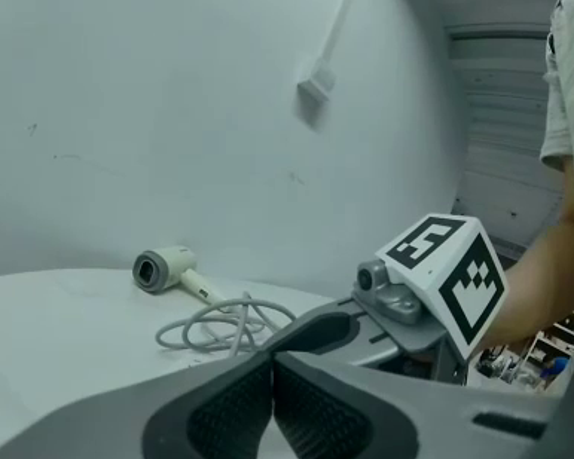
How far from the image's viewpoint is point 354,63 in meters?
0.64

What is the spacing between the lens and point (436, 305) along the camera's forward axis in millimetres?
107

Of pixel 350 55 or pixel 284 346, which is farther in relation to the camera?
pixel 350 55

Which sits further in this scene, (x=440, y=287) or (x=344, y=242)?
(x=344, y=242)

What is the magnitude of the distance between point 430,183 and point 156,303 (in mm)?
1577

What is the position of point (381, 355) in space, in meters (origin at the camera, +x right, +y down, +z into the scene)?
(0.056, 0.073, 0.115)

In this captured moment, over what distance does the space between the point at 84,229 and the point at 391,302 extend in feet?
1.59

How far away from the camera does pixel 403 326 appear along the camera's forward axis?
128mm

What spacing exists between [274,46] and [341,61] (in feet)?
0.82

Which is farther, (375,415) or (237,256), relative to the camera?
(237,256)

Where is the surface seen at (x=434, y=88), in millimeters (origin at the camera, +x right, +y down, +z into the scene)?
(860, -828, 1079)

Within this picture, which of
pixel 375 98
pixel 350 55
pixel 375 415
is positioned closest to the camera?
pixel 375 415

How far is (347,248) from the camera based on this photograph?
877 millimetres

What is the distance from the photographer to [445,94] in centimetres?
120.8

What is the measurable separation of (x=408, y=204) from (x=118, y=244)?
127.8 cm

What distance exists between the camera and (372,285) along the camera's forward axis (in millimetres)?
165

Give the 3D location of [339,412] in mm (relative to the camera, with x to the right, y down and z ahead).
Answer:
(19, 62, 62)

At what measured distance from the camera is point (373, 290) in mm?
163

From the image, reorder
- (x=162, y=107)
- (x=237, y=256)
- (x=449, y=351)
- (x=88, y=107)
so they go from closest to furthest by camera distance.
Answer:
(x=449, y=351)
(x=88, y=107)
(x=162, y=107)
(x=237, y=256)

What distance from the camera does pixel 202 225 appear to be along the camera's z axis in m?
0.48

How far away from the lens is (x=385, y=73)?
75.9 centimetres

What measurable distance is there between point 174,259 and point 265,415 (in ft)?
1.14

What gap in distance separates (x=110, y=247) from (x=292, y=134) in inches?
19.68
